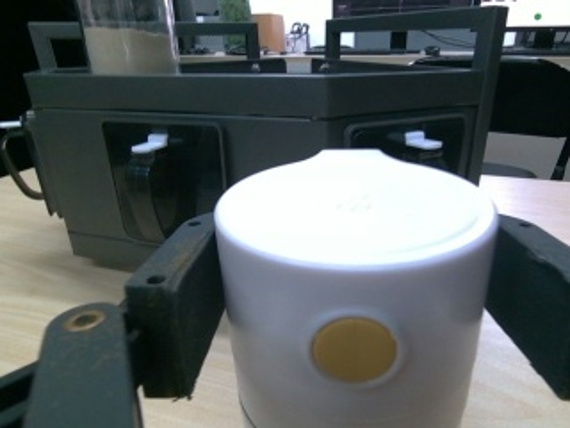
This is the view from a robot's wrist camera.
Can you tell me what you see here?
A white, rounded container sits between two dark gripper fingers, with a dark machine with two handles behind it on a light wooden table and office furniture in the background.
Estimate the camera's range to the white canister near (x=353, y=295).
2.5in
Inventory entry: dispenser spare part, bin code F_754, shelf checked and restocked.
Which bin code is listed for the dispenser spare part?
F_754
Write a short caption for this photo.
Gripper around a white container on a table
what depth is point (x=57, y=189) at
12.2in
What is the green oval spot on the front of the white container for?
The oval spot is yellowish-gold, not green; its purpose isn't clear.
